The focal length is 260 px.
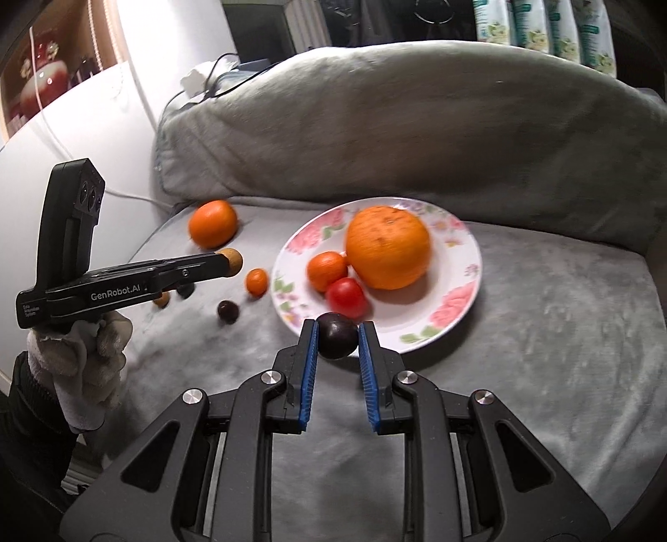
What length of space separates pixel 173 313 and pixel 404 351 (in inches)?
10.51

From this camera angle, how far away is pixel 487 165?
0.208 m

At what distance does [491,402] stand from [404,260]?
12.9 centimetres

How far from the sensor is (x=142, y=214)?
42.1 centimetres

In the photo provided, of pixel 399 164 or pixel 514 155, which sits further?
pixel 399 164

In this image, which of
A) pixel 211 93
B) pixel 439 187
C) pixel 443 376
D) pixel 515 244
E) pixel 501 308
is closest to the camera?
pixel 443 376

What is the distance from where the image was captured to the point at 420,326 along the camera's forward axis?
0.167m

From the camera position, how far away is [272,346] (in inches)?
8.08

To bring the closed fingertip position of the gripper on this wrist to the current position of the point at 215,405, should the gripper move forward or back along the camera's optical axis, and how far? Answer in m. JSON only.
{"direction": "back", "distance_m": 0.064}

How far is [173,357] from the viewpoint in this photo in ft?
0.703

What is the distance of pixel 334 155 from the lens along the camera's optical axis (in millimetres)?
269

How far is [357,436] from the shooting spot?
13.8 cm

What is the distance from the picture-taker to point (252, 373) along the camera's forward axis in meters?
0.189

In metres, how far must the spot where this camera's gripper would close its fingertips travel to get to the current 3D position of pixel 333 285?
0.072

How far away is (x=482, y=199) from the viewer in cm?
23.7

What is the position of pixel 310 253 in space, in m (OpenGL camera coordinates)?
(-0.025, 0.009, -0.252)

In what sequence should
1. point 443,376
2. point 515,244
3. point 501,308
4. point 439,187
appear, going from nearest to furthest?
point 443,376 < point 501,308 < point 515,244 < point 439,187

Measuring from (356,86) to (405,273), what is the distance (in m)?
0.180

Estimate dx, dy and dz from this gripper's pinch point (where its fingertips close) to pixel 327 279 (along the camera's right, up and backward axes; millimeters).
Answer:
(-7, 23, -82)

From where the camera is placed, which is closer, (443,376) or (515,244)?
(443,376)

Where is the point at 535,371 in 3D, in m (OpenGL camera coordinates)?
(0.144, -0.078, -0.130)

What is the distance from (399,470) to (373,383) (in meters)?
0.098

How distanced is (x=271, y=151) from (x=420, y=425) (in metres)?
0.327

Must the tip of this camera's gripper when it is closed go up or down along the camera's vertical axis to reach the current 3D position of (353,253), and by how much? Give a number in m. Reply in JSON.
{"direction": "up", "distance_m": 0.044}

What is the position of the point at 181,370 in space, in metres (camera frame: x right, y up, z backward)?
(-0.149, -0.105, -0.201)

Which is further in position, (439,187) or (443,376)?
(439,187)

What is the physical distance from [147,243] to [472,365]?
568 millimetres
